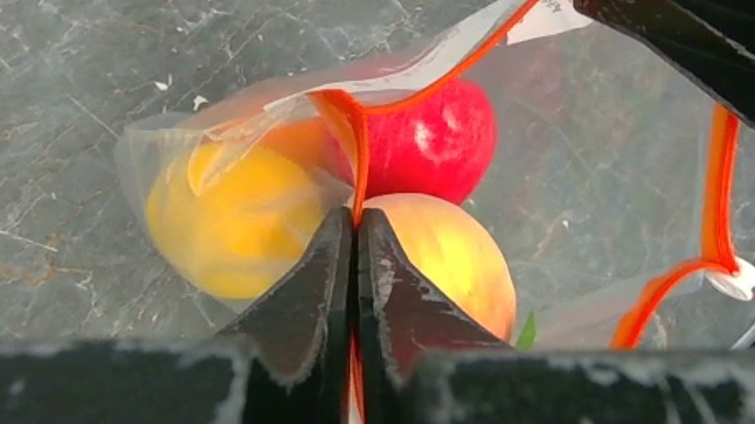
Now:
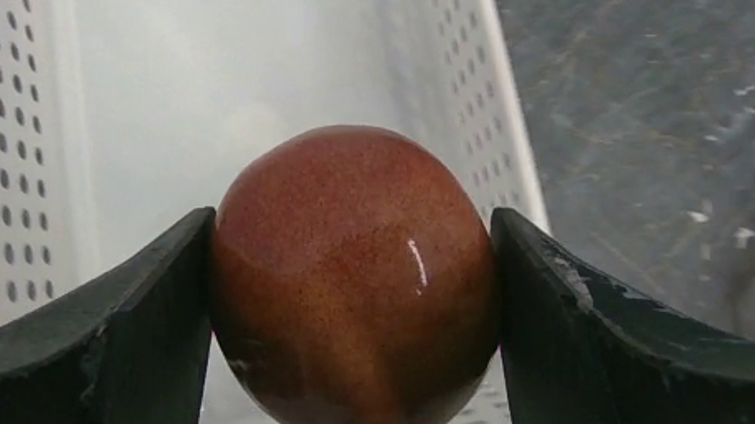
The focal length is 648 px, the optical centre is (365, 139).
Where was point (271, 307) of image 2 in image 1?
moved
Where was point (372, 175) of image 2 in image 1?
out of view
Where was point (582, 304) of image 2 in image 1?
on the gripper
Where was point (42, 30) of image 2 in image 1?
out of view
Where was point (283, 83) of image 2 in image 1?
out of view
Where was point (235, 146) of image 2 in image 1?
out of view
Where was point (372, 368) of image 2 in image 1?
out of view
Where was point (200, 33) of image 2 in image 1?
out of view
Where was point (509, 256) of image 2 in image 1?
on the gripper
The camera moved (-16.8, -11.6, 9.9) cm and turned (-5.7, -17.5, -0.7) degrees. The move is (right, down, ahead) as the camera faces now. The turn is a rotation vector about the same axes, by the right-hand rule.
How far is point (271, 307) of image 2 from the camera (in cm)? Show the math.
Match in image 1: it moved, so can't triangulate
Depth ≈ 11.1 cm
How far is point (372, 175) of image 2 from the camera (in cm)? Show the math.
Match in image 1: out of view, so can't triangulate
Depth ≈ 11.8 cm
